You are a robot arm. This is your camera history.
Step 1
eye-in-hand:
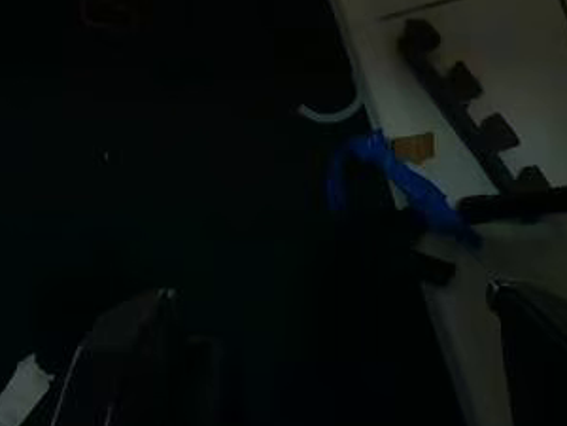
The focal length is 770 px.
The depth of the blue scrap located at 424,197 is 27 inches.
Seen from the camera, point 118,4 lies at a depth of 28 inches.
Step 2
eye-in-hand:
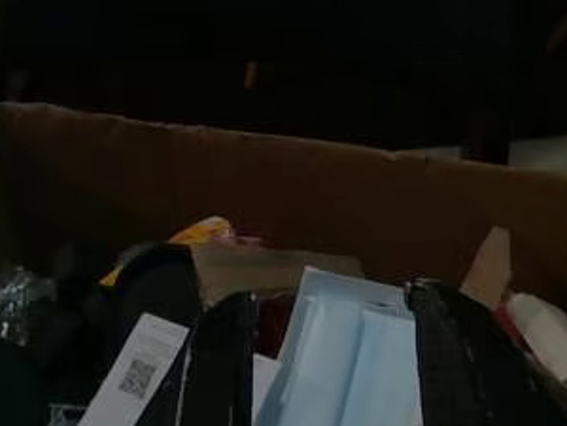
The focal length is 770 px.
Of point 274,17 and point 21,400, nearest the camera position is point 21,400.
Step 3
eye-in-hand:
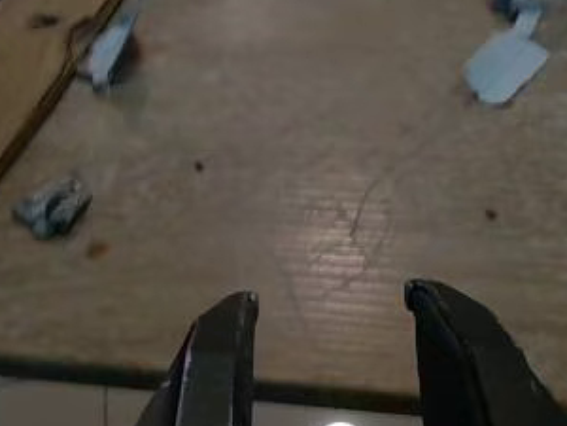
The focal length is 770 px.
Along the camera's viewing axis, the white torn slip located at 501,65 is 9 inches out.
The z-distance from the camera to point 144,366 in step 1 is 3 inches.
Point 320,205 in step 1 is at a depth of 27 inches.
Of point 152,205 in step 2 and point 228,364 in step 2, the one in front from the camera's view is point 228,364 in step 2.
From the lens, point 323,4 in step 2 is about 23 inches away.
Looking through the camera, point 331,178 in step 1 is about 27 inches away.
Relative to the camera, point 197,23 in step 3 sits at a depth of 11 inches.
